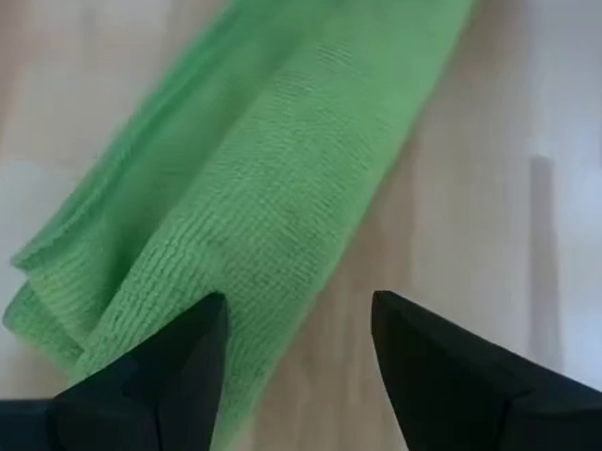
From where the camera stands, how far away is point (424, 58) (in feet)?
0.50

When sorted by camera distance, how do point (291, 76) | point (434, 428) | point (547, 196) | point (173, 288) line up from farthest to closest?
point (547, 196), point (291, 76), point (173, 288), point (434, 428)

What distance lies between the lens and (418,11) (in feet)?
0.50

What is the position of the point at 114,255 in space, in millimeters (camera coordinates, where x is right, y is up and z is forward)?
(-51, -8, 117)

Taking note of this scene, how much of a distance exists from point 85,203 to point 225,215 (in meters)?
0.04

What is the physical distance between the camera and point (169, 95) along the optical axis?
0.13 metres

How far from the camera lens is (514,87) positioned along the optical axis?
0.560 feet

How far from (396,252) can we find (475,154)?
0.05m

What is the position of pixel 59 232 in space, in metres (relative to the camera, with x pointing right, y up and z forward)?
(-0.065, -0.002, 0.113)

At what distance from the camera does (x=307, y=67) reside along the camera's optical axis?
13.6 centimetres

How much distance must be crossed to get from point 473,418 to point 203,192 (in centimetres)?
7.9

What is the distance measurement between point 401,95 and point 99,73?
0.312 ft

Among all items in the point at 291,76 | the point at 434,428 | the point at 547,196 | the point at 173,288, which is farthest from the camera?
the point at 547,196

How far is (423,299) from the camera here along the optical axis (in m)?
0.15

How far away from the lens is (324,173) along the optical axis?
12.8 cm

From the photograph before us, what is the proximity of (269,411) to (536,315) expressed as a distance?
9.6 centimetres

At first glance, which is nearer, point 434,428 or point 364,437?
point 434,428

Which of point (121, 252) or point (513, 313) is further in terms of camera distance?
point (513, 313)

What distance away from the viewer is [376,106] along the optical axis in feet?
0.46

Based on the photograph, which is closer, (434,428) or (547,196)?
(434,428)

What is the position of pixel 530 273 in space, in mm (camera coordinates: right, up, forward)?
(78, -17, 160)

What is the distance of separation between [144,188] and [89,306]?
0.121 ft

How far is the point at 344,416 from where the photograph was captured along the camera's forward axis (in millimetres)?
135
